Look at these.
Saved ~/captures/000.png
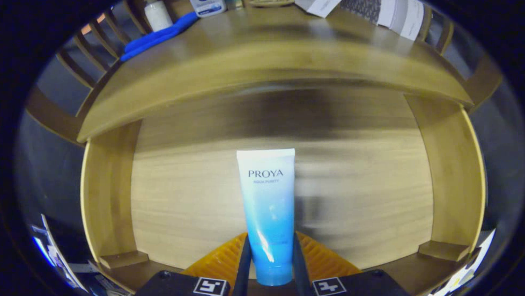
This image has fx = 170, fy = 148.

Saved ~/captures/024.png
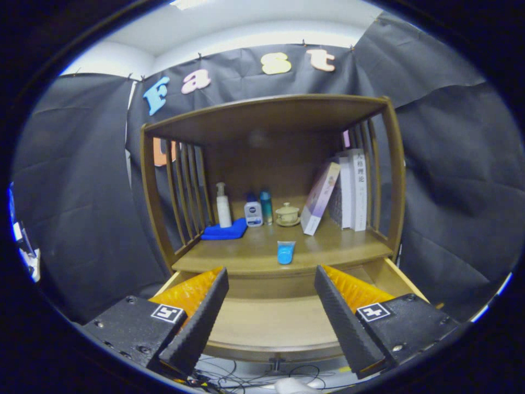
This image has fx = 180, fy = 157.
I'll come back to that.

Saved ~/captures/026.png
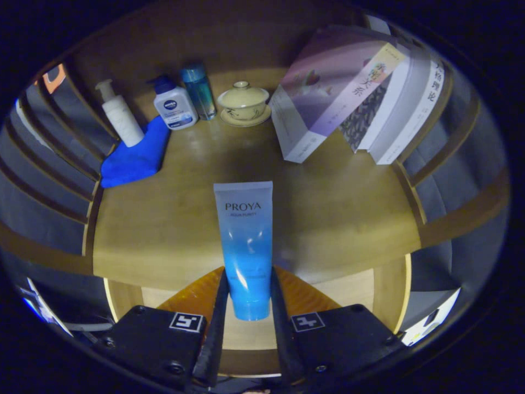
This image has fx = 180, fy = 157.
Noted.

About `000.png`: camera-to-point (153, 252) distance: 15.7 centimetres.
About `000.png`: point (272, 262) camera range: 9.8 centimetres.
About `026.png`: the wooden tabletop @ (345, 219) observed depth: 20.7 centimetres.
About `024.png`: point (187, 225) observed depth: 49.8 centimetres.
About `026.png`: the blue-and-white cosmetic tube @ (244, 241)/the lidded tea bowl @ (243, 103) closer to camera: The blue-and-white cosmetic tube.
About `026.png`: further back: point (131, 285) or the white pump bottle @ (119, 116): The white pump bottle @ (119, 116).
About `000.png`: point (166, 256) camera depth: 15.5 centimetres.
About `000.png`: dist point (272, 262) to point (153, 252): 18.5 centimetres.
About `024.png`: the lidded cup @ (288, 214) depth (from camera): 58.5 centimetres.
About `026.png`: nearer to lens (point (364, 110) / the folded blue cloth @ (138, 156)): Point (364, 110).
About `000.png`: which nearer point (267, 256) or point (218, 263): Point (218, 263).
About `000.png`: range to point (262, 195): 10.5 centimetres.
